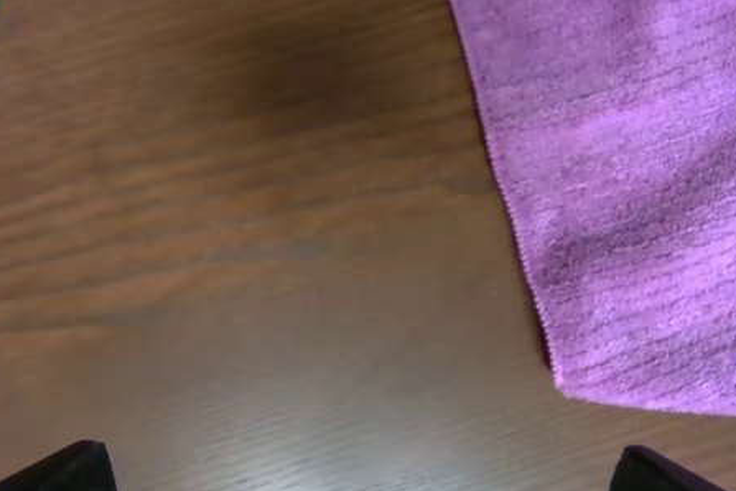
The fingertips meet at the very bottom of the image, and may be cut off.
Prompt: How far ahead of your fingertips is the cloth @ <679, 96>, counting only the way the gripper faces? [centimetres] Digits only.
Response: 18.8

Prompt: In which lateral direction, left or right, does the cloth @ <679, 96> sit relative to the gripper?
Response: right

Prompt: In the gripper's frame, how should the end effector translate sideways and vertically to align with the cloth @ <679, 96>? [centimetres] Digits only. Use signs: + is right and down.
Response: [15.0, -4.1]

